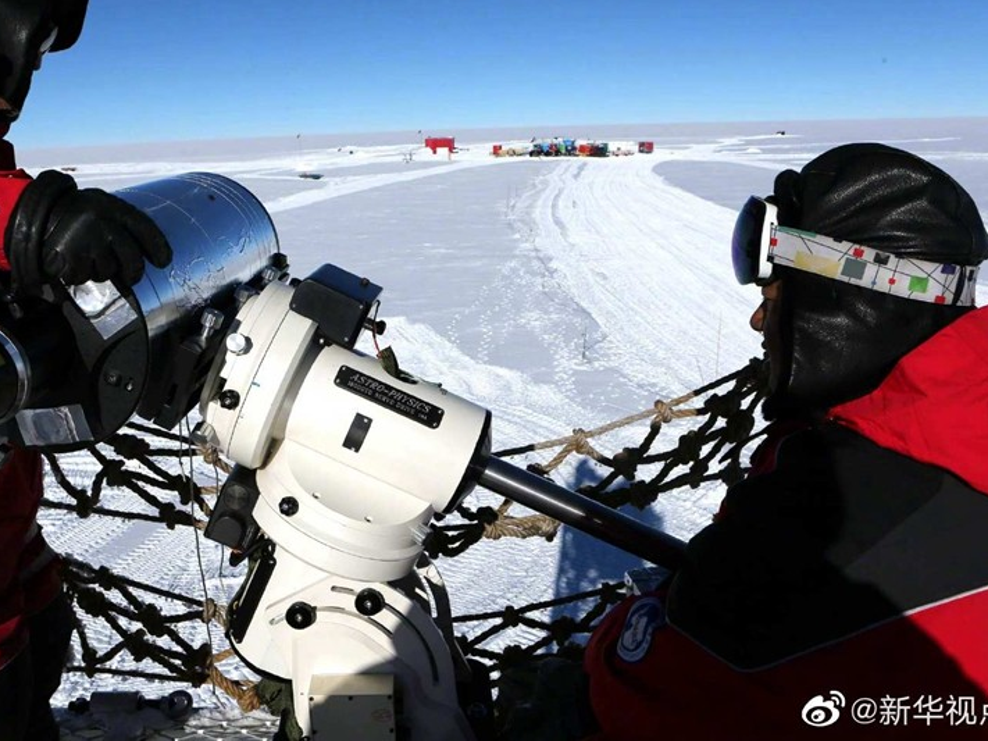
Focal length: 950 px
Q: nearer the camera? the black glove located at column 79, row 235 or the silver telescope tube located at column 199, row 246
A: the black glove
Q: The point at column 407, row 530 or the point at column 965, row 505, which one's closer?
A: the point at column 965, row 505
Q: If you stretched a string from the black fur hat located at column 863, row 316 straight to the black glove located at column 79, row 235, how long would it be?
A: roughly 0.98 metres
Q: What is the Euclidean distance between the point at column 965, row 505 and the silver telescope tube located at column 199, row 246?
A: roughly 1.00 metres
